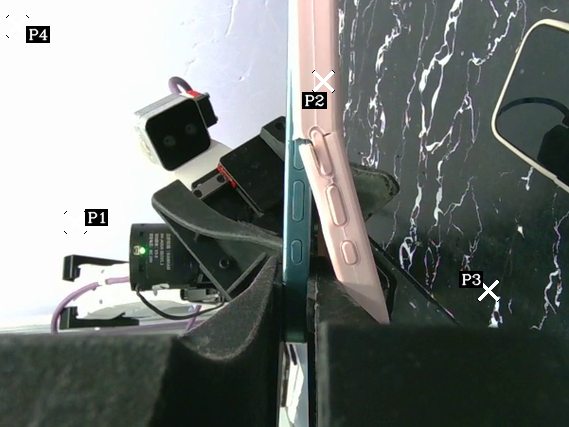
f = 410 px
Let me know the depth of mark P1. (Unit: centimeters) around 73.4 centimeters
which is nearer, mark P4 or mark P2 mark P2
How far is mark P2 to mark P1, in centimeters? around 72.3 centimeters
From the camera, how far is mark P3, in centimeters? around 28.8 centimeters
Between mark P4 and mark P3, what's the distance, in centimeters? around 71.6 centimeters
